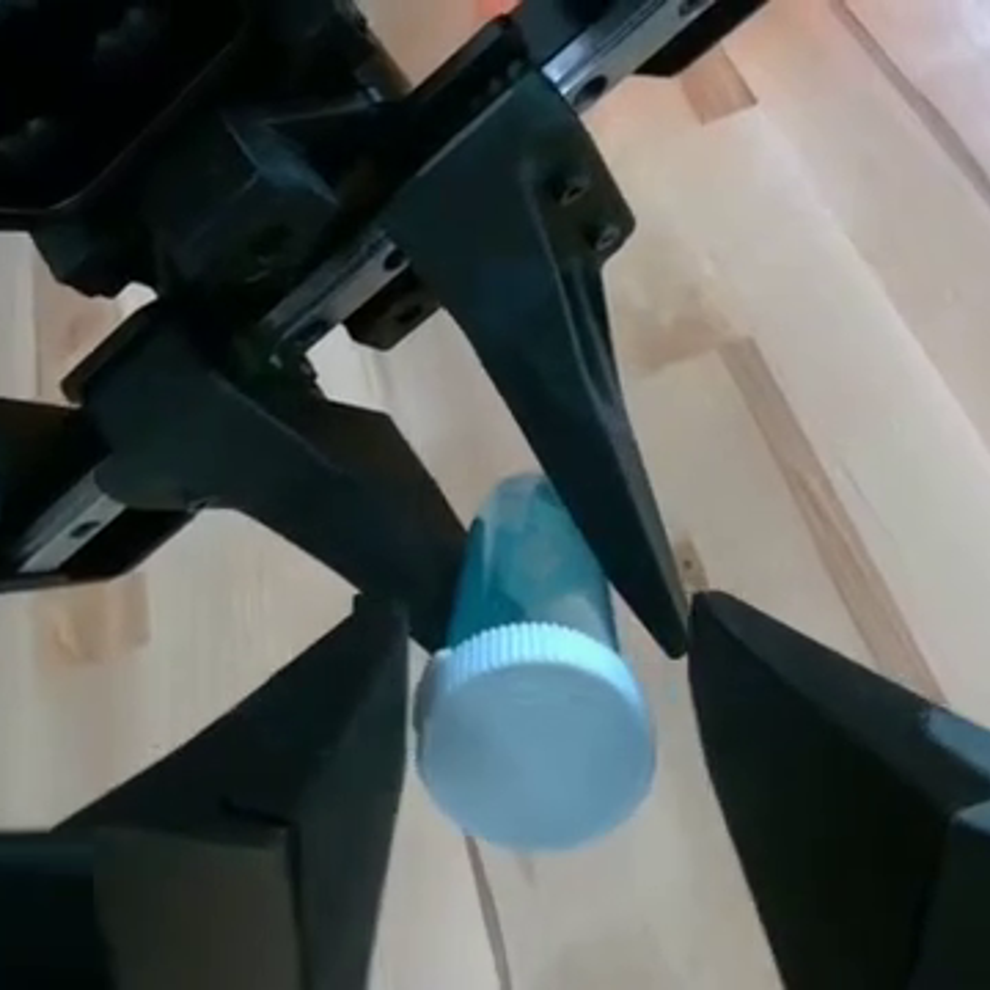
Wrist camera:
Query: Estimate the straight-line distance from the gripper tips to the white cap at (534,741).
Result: 1.6 cm
